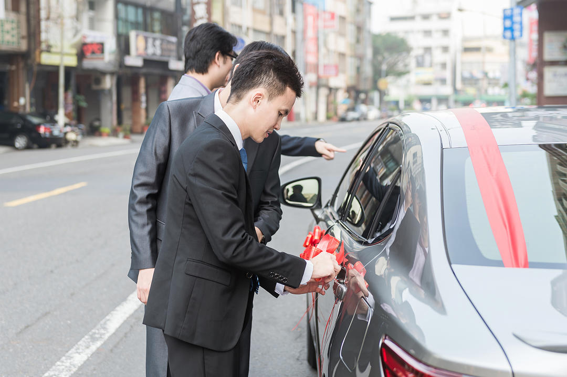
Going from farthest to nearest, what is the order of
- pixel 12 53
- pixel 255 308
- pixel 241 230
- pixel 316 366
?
pixel 12 53, pixel 255 308, pixel 316 366, pixel 241 230

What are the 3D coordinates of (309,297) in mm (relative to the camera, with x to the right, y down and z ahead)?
(145, 606, 3812)

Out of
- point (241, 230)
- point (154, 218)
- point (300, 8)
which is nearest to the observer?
point (241, 230)

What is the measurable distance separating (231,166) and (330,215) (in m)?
1.56

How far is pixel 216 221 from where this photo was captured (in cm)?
200

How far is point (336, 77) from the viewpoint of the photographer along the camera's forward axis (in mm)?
72875

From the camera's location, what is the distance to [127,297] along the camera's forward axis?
18.5 feet

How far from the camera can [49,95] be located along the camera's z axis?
32.8 meters

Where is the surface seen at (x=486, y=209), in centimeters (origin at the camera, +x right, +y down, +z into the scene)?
(60, 6, 204)

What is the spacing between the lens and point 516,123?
97.6 inches

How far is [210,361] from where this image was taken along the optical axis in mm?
2172

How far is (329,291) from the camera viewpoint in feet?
8.64

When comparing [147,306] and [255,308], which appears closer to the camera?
[147,306]

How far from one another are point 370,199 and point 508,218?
2.57 feet

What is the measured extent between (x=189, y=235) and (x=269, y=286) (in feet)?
1.55

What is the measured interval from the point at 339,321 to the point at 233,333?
0.35 m

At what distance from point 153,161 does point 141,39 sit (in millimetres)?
33688

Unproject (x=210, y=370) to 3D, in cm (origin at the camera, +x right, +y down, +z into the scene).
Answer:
(-23, 58, 219)

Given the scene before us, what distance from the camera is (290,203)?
3.66m

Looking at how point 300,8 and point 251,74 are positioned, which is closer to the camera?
point 251,74

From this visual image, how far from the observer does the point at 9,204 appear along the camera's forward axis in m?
10.8

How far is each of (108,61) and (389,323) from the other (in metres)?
32.6

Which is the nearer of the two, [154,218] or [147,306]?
[147,306]
